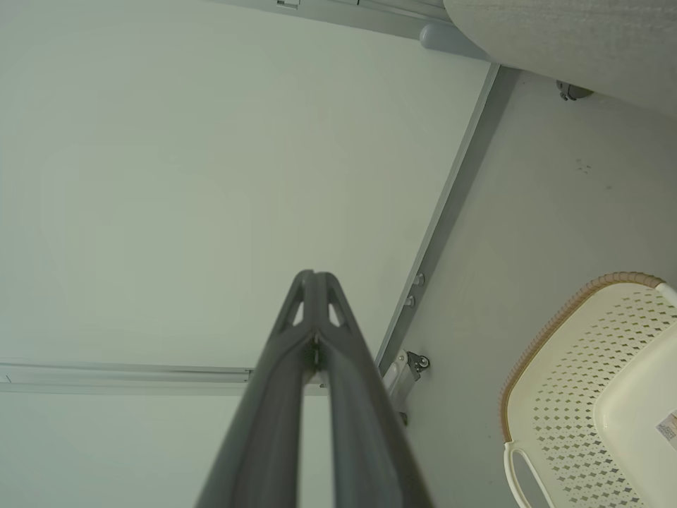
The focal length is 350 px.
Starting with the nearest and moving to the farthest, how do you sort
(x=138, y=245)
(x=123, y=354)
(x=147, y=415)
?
(x=138, y=245) < (x=147, y=415) < (x=123, y=354)

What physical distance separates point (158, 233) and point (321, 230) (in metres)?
0.388

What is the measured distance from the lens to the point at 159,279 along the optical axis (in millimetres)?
846

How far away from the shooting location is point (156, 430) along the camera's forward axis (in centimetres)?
84.9

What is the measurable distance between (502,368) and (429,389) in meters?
0.298

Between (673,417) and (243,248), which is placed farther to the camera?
(243,248)

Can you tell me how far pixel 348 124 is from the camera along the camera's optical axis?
0.717 meters

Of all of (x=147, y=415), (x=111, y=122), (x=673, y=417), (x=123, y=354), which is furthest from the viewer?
(x=123, y=354)

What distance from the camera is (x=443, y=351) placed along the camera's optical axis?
923 millimetres

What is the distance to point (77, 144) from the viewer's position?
0.637 m

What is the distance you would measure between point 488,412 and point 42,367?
120.7cm

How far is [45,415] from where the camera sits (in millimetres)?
818

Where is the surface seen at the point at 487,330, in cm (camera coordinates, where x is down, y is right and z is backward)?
(16.3, 31.6, -76.8)

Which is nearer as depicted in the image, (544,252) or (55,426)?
(544,252)

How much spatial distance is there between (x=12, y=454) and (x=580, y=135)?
1365mm

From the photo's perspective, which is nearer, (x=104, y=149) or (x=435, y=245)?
(x=104, y=149)

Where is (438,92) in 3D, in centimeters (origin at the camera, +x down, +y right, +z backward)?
(-32.5, 20.1, -71.2)

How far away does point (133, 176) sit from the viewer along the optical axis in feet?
2.273

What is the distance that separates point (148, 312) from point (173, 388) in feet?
0.769

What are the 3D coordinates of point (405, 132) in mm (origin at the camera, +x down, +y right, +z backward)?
(-257, 141, -748)

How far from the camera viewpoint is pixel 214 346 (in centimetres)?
100.7

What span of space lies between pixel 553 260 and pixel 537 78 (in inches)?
13.65

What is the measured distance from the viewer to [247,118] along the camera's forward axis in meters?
0.675
